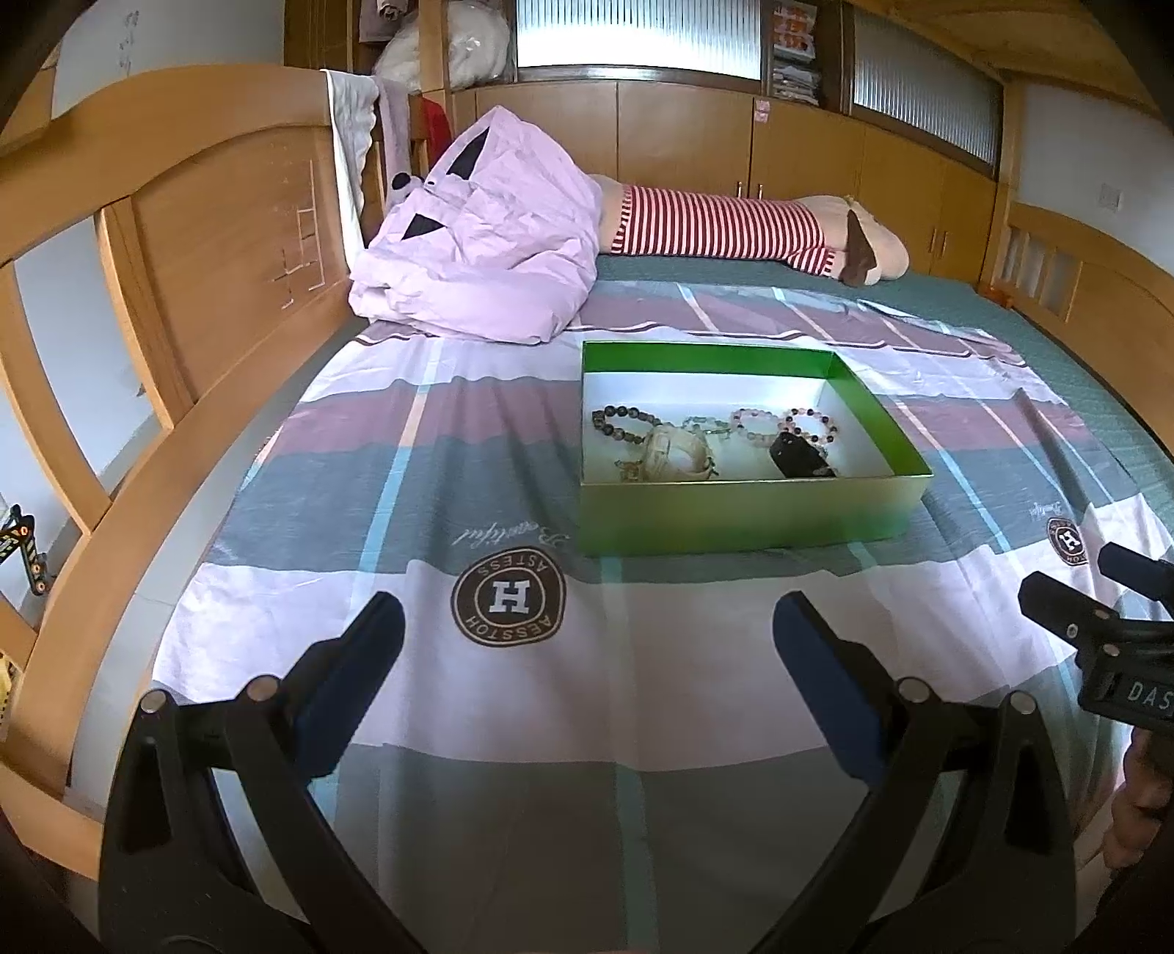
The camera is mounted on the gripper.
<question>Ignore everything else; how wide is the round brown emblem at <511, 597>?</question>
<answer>78 millimeters</answer>
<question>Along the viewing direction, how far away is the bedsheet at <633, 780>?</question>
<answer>198 millimeters</answer>
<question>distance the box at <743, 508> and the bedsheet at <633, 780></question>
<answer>183 millimeters</answer>
